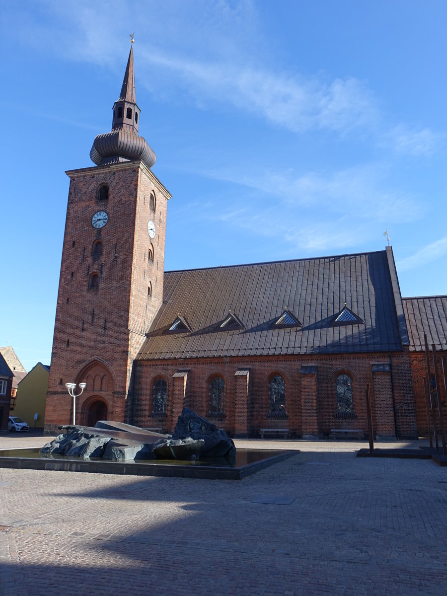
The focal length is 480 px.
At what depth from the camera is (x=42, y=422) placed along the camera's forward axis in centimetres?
4453

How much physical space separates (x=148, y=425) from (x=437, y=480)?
2055cm

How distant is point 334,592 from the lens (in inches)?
168

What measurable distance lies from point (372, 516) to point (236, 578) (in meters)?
3.21

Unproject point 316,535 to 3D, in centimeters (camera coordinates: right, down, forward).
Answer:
(117, 299, 601)

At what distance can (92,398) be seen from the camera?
29.5m

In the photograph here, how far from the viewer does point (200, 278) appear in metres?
35.2

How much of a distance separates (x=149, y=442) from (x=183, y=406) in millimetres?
12816

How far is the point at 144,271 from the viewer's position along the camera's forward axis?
31.8 m

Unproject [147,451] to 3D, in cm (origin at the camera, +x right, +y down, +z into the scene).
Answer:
(-217, 438, 1362)

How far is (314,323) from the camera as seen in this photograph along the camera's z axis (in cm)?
2819

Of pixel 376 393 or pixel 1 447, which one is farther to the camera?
pixel 376 393

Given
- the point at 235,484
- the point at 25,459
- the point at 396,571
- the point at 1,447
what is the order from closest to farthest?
the point at 396,571
the point at 235,484
the point at 25,459
the point at 1,447

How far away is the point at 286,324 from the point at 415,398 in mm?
8481

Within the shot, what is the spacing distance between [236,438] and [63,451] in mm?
12861

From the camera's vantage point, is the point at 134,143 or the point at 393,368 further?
the point at 134,143

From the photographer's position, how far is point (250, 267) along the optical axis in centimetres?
3484

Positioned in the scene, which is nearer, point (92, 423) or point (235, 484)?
point (235, 484)

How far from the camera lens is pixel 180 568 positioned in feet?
16.0

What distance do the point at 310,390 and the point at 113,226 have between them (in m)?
16.5

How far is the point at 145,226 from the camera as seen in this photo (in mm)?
32406

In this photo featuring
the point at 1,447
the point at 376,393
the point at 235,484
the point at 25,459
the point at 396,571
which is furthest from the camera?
the point at 376,393

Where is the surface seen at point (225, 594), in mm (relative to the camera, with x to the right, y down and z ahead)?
(15, 2639, 4258)
